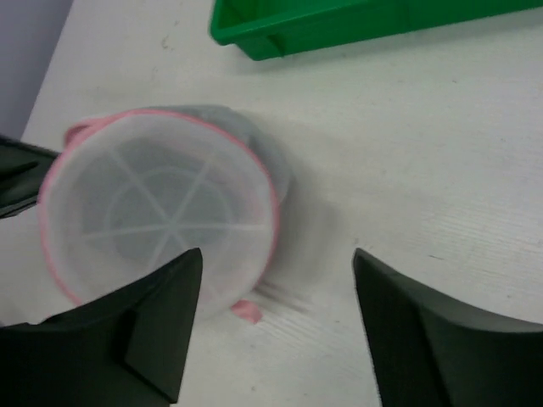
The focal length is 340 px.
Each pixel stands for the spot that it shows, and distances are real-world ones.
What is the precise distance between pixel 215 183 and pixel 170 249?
2.46 inches

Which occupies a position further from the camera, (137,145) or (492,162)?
(492,162)

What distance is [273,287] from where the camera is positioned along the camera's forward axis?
312 millimetres

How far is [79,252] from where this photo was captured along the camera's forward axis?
0.23 metres

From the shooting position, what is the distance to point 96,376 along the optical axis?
0.214ft

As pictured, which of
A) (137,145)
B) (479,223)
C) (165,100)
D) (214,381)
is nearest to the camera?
(137,145)

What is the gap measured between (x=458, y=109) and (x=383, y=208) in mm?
101

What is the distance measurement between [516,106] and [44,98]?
2.325 ft

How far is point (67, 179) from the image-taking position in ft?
0.70

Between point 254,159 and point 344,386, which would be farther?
point 344,386

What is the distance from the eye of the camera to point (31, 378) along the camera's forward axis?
0.05m

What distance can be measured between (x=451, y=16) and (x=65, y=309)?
0.55 m

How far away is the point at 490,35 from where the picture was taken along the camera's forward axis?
273 millimetres

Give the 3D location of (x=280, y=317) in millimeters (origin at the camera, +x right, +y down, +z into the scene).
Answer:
(2, 98, 302)

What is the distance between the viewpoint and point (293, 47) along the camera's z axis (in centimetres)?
34.0

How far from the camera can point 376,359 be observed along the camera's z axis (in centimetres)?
11.5

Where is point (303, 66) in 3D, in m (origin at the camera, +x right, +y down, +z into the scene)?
(0.026, -0.151, 0.352)

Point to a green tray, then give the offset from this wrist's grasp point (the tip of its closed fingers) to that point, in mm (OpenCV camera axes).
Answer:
(338, 22), offset (55, -183, 144)
